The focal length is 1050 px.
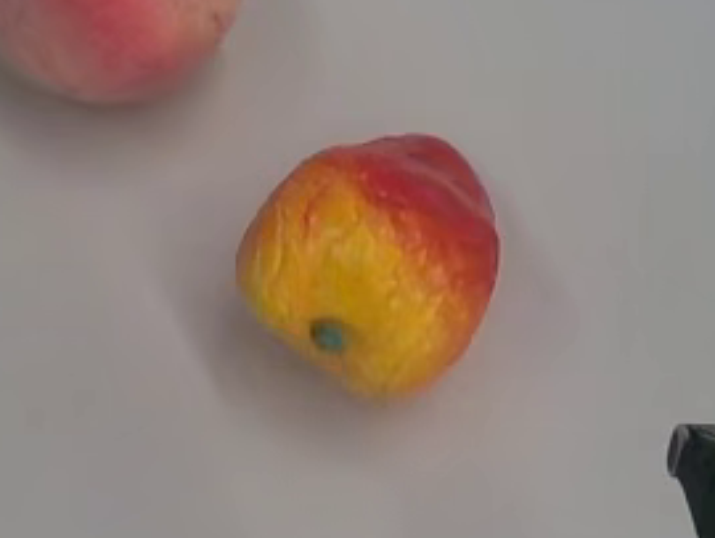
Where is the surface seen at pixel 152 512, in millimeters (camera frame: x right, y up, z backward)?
(-44, -53, -220)

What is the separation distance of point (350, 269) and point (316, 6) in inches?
4.87

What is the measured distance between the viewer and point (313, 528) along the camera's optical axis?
0.735 ft

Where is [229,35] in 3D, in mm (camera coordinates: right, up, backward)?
(-36, 64, -292)

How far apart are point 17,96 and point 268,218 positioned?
0.319 ft

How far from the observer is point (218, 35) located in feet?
0.834

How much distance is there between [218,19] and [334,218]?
7.3cm

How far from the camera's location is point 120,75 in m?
0.243

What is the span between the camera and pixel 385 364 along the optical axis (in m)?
0.209

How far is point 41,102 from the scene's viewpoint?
26.9 centimetres

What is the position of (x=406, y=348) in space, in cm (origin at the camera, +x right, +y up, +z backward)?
(0.9, -1.6, -20.8)

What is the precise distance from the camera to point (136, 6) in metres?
0.237

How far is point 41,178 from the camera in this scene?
0.261m

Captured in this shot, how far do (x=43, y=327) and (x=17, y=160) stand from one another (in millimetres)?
50

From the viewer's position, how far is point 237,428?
0.766 feet

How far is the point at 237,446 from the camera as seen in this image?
231 mm
